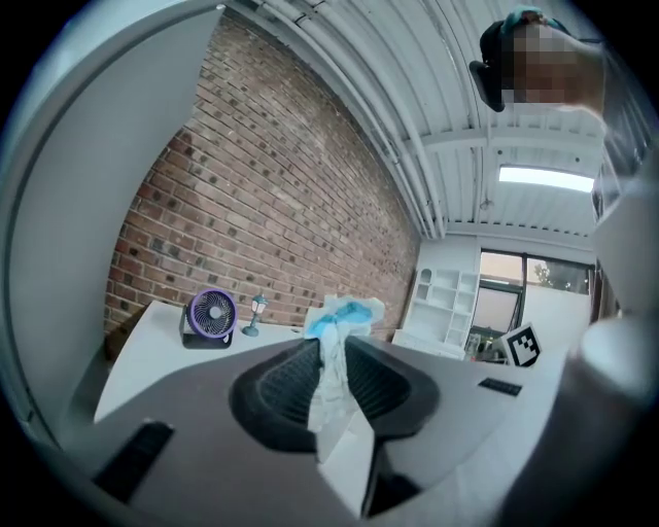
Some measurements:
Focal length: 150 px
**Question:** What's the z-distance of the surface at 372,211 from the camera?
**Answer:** Around 142 centimetres.

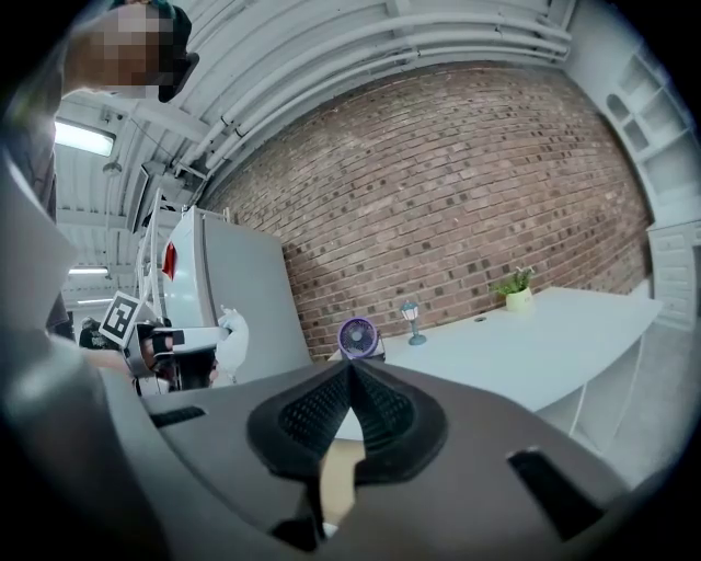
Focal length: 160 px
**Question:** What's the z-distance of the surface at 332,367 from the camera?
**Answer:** Around 9 centimetres.

